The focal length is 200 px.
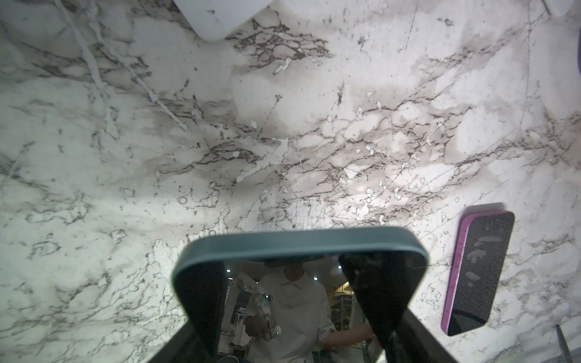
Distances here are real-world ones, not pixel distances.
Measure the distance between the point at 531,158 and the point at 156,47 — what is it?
0.374 metres

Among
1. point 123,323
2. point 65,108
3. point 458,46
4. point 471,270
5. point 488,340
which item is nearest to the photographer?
point 65,108

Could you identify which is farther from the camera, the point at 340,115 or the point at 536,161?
the point at 536,161

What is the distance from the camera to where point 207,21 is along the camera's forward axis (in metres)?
0.120

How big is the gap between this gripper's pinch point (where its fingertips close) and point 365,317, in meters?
0.031

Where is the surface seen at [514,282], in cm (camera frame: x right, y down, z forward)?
(29.1, 12.2, 27.4)

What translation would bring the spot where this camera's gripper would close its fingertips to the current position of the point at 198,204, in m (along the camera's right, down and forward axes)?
(-0.072, -0.038, 0.052)

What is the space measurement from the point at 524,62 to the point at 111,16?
1.127ft

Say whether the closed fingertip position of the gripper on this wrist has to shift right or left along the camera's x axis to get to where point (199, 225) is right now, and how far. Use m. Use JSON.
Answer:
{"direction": "left", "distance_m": 0.072}

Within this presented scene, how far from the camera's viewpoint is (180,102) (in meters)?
0.131

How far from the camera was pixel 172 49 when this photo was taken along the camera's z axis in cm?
12.4

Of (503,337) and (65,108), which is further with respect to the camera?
(503,337)

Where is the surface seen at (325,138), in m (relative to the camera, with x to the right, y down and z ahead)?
(0.021, -0.036, 0.162)

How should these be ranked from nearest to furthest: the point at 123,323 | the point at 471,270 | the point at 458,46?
the point at 123,323 → the point at 458,46 → the point at 471,270

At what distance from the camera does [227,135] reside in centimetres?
14.2

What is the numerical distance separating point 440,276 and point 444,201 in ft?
0.280

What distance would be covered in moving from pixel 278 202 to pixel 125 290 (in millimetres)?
123

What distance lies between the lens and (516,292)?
28.0 centimetres

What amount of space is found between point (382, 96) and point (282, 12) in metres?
0.094

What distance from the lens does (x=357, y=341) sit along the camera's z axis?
64 mm

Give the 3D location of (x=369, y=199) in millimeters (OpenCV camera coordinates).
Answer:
(64, 11, 185)

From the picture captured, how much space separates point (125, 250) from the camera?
13.9cm

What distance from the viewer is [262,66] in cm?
14.0

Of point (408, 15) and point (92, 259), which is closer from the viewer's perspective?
point (92, 259)

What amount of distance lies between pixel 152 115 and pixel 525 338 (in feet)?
1.786

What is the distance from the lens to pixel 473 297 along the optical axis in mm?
240

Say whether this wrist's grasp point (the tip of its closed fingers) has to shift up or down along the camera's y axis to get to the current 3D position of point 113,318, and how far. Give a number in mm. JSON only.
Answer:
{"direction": "down", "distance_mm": 38}
